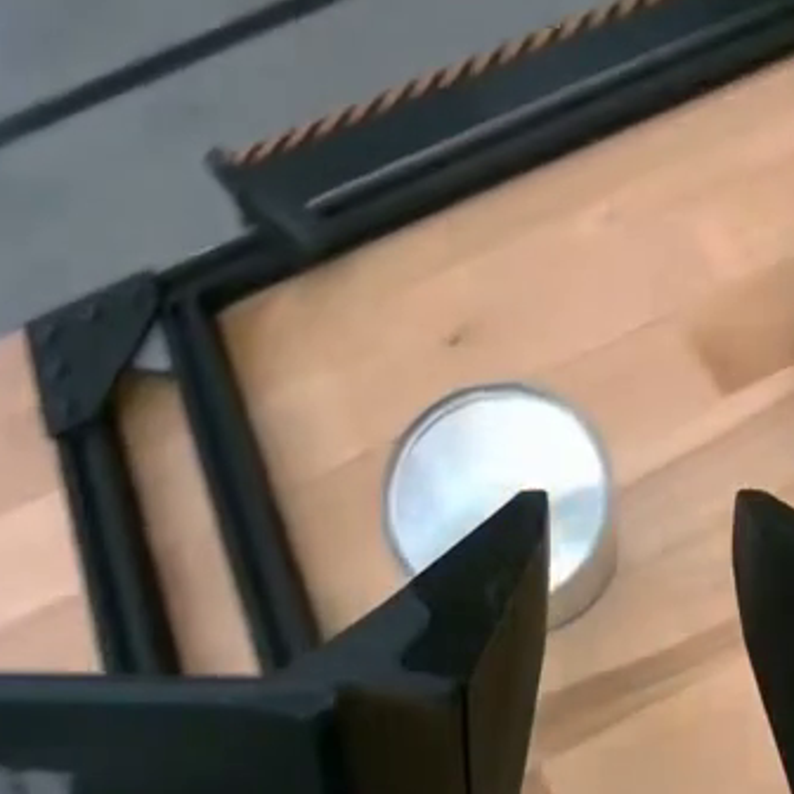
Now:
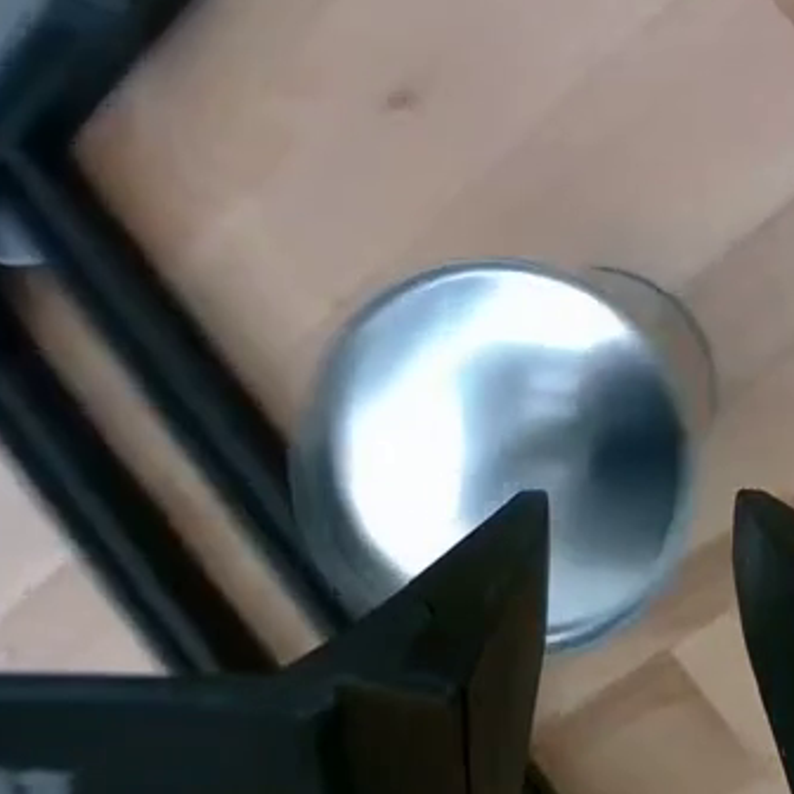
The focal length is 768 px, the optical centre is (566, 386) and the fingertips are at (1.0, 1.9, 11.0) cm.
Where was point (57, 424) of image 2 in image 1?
[121, 485]
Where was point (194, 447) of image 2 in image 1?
[226, 525]
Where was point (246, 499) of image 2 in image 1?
[252, 575]
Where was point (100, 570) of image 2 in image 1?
[98, 609]
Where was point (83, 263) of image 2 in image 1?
[203, 382]
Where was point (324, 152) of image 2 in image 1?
[393, 358]
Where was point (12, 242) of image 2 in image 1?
[158, 354]
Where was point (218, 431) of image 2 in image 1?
[254, 515]
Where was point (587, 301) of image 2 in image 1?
[581, 437]
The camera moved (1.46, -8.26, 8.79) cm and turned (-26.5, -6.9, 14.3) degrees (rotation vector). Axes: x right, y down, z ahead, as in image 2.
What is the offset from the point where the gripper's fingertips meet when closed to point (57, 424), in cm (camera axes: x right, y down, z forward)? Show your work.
In image 1: (121, 485)
Lens distortion: small
With the camera's turn undone = (121, 485) rotated by (26.5, 6.9, -14.3) degrees = (223, 223)
Shift in y = 223 - 424 = -201 px
Pixels from centre = 223 - 386 = -163 px
Depth = (focal length * move down - pixels from centre * move ahead) / shift = (768 * (-8.26) - (-163) * 8.79) / (-201) = (-6343.68 - (-1432.77)) / (-201) = -4910.91 / (-201) = 24.4 cm
Right of the camera ~ -16.4 cm
Down from the camera ~ 1.2 cm
From the fingertips = (right, down, depth) - fingertips = (-16.4, 1.2, 24.4) - (1.0, 1.9, 11.0) = (-17.4, -0.7, 13.4) cm
Between the fingers? no
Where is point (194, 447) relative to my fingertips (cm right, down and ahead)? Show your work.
In image 1: (226, 525)
Lens distortion: small
With the camera's turn undone = (226, 525) rotated by (26.5, 6.9, -14.3) degrees = (330, 235)
Shift in y = 235 - 447 = -212 px
Pixels from centre = 235 - 386 = -151 px
Depth = (focal length * move down - pixels from centre * move ahead) / shift = (768 * (-8.26) - (-151) * 8.79) / (-212) = (-6343.68 - (-1327.29)) / (-212) = -5016.39 / (-212) = 23.7 cm
Right of the camera = (x - centre x) * depth / focal length = (194 - 566) * 23.7 / 768 = -11.5 cm
Down from the camera = (y - centre y) * depth / focal length = (447 - 386) * 23.7 / 768 = 1.9 cm
From the fingertips = (right, down, depth) - fingertips = (-11.5, 1.9, 23.7) - (1.0, 1.9, 11.0) = (-12.5, 0.0, 12.7) cm
Between the fingers? no
